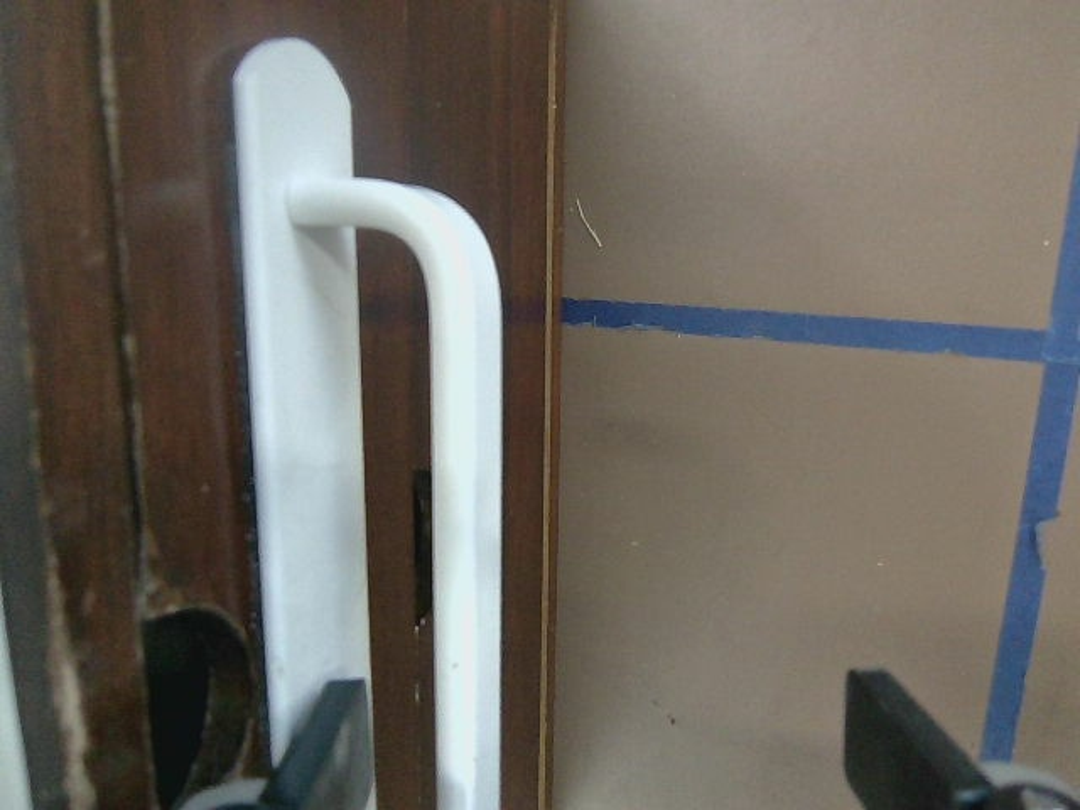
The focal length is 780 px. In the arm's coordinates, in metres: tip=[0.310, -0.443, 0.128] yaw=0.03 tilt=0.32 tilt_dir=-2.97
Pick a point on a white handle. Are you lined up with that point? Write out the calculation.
White handle: at (463, 507)
Spot straight below the gripper: (691, 518)
Gap right in the image ~ -0.014 m
Gap up in the image ~ 0.048 m
Image right, in the arm's axes = (cos(yaw), sin(yaw)) = (cos(0.03), sin(0.03)) = (1.000, 0.030)
Image up, in the arm's axes = (-sin(yaw), cos(yaw)) = (-0.030, 1.000)
Move = gap right * image right + gap up * image up = -0.014 * (1.000, 0.030) + 0.048 * (-0.030, 1.000) = (-0.015, 0.048) m
Goal = tip + move = (0.310, -0.443) + (-0.015, 0.048) = (0.295, -0.395) m
Distance to move = sqrt((-0.015)**2 + 0.048**2) = 0.050 m
Lined up (within 0.02 m)? 0.050 >= 0.02, so no
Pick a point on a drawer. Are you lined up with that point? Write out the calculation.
Drawer: at (507, 167)
Spot straight below the gripper: (691, 518)
Gap right in the image ~ -0.047 m
Gap up in the image ~ 0.118 m
Image right, in the arm's axes = (cos(yaw), sin(yaw)) = (cos(0.03), sin(0.03)) = (1.000, 0.030)
Image up, in the arm's axes = (-sin(yaw), cos(yaw)) = (-0.030, 1.000)
Move = gap right * image right + gap up * image up = -0.047 * (1.000, 0.030) + 0.118 * (-0.030, 1.000) = (-0.051, 0.117) m
Goal = tip + move = (0.310, -0.443) + (-0.051, 0.117) = (0.259, -0.326) m
Distance to move = sqrt((-0.051)**2 + 0.117**2) = 0.128 m
Lined up (within 0.02 m)? 0.128 >= 0.02, so no
